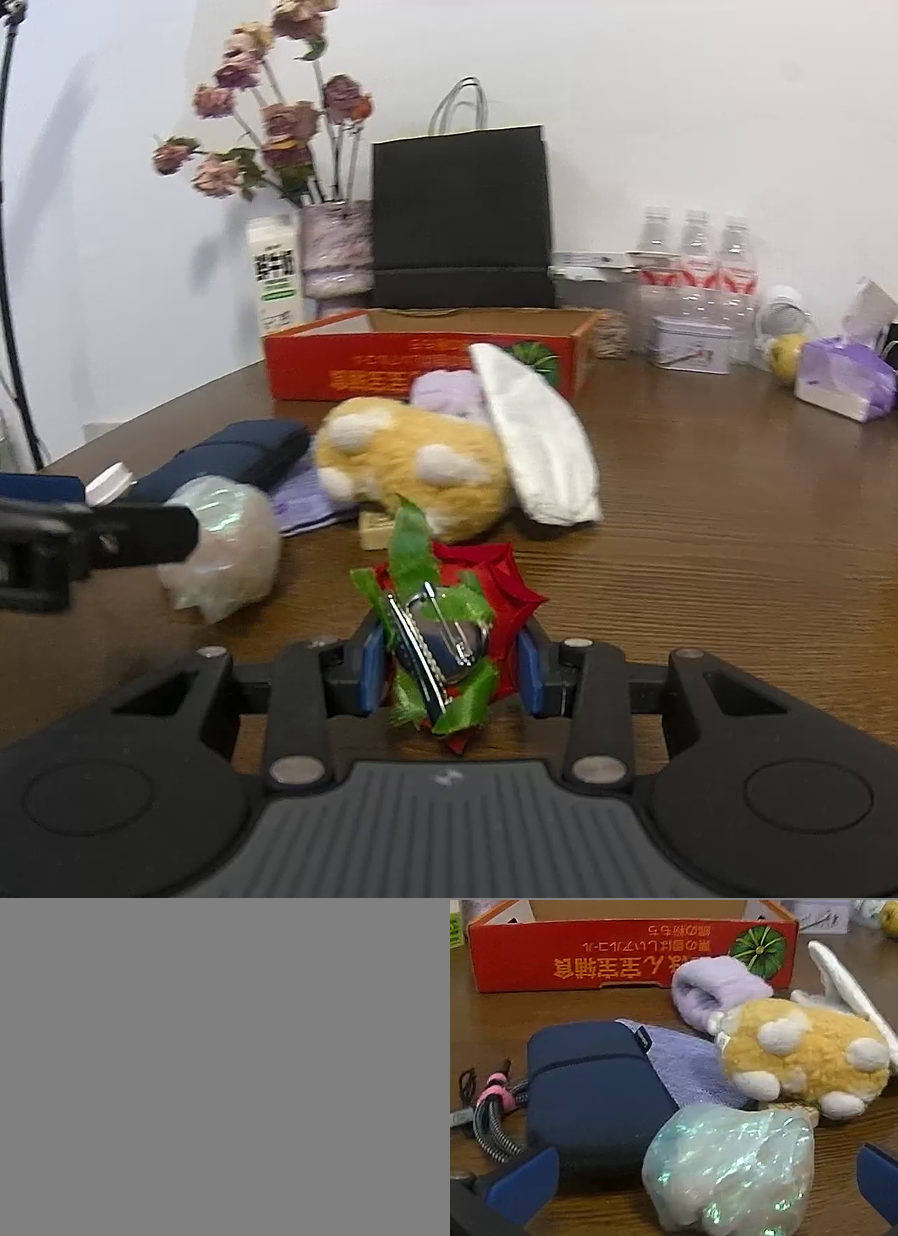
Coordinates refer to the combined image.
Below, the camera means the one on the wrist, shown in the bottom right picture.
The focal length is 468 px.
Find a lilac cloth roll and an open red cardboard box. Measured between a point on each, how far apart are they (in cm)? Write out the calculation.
Lilac cloth roll: at (717, 990), depth ≈ 34.2 cm
Open red cardboard box: at (636, 955), depth ≈ 43.4 cm
Gap across the image ≈ 8.5 cm
Depth gap = 43.4 - 34.2 = 9.2 cm
Total distance = sqrt(gap across the image^2 + depth gap^2) = sqrt(8.5^2 + 9.2^2) = 12.5 cm
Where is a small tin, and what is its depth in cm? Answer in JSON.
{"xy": [818, 911], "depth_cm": 69.9}
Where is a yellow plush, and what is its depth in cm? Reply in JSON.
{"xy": [805, 1055], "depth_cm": 24.7}
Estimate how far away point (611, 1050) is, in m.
0.258
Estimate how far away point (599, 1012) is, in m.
0.399
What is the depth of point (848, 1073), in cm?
24.7
